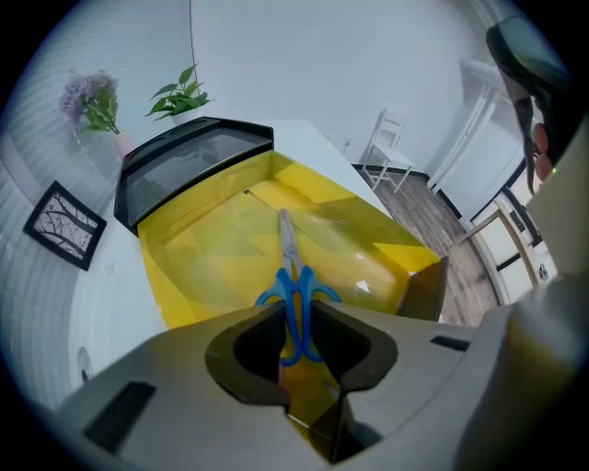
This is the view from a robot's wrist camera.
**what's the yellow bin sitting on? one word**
Table

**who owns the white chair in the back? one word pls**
Unknown

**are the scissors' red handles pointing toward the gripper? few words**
Handles are blue, but yes

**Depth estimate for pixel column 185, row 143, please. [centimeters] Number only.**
17.9

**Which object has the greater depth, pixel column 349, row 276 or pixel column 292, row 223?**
pixel column 292, row 223

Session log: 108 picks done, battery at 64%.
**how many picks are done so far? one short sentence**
108 picks are done so far.

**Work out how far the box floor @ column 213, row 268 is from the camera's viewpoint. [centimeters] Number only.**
12.9

